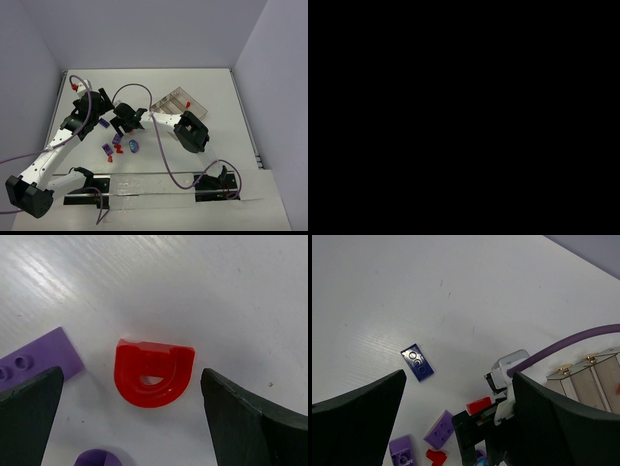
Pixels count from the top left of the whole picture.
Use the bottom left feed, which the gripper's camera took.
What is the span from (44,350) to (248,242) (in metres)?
0.135

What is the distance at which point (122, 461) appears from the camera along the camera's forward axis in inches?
7.60

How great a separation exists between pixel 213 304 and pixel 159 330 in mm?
37

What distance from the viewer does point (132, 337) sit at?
0.538 feet

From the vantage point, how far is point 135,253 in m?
0.149

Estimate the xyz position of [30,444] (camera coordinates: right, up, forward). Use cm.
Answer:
(-5.3, -4.0, 10.7)

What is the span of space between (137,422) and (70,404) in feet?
0.163

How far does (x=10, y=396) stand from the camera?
95mm

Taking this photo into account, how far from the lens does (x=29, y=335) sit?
0.164m

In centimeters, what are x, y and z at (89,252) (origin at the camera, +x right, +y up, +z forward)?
(-3.9, 5.9, 14.9)

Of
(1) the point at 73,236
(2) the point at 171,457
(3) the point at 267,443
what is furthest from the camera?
(2) the point at 171,457

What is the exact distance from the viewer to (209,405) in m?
0.135

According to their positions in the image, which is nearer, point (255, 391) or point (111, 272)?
point (111, 272)

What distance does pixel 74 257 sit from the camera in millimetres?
150

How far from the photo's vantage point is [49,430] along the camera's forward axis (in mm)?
129

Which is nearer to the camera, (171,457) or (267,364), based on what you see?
(267,364)

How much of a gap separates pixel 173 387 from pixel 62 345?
75 mm
